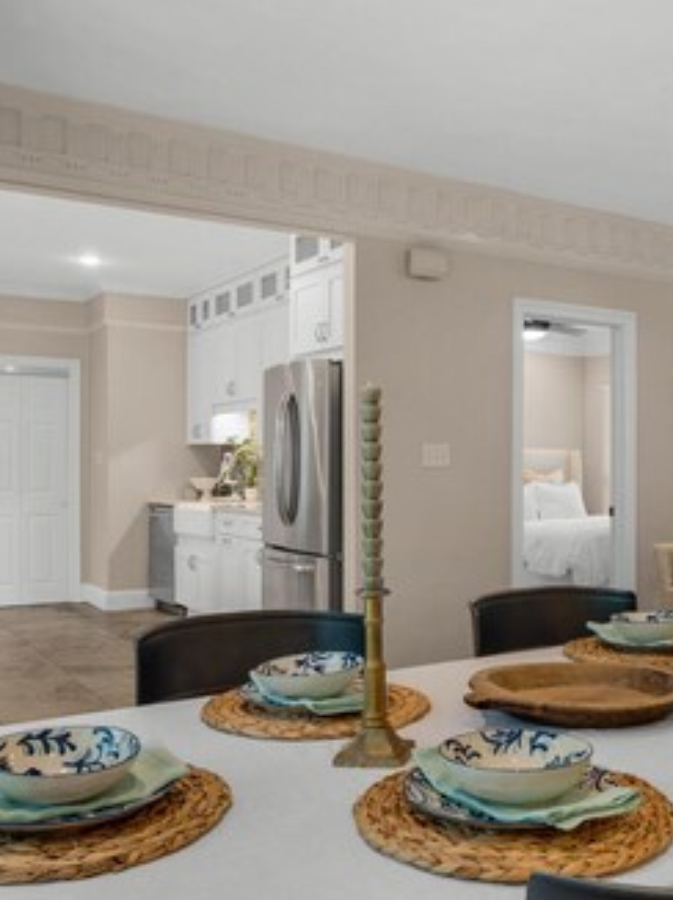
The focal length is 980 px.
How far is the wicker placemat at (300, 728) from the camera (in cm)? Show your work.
Opposite edges: (199, 718), (430, 710)
Actual size ≈ 35.3 cm
Size in pixels = √((430 - 199)² + (718 - 710)²) = 231 px
Distance = focal length × actual size / size in pixels = 980 × 35.3 / 231 = 149.8 cm
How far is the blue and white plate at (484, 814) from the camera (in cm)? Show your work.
Opposite edges: (407, 801), (639, 801)
Actual size ≈ 25.6 cm
Size in pixels = 639 - 407 = 232 px
Distance = focal length × actual size / size in pixels = 980 × 25.6 / 232 = 108.1 cm
